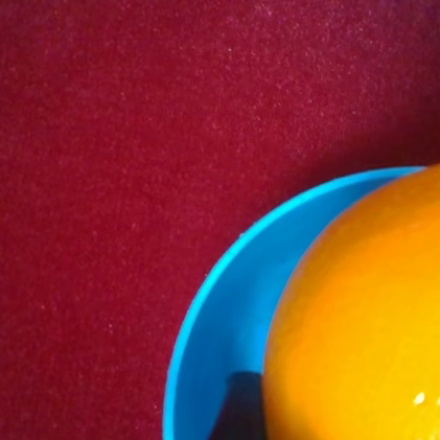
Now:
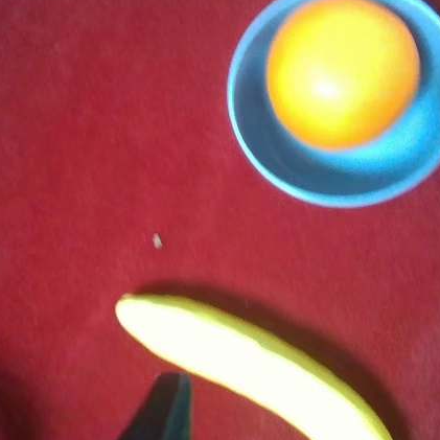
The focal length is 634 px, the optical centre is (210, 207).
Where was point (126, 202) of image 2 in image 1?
out of view
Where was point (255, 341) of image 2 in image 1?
out of view
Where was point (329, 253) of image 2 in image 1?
out of view
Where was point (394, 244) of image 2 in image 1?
out of view
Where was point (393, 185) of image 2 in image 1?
out of view
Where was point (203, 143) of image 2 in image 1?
out of view
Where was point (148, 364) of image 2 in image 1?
out of view
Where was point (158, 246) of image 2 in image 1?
out of view
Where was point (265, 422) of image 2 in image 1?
out of view
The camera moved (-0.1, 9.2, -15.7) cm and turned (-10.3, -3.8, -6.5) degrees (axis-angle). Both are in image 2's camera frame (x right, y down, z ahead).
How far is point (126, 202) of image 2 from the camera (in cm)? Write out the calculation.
Match in image 1: out of view, so can't triangulate
Depth by eye ≈ 37.9 cm
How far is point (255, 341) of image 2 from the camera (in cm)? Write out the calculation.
Match in image 1: out of view, so can't triangulate
Depth by eye ≈ 33.9 cm
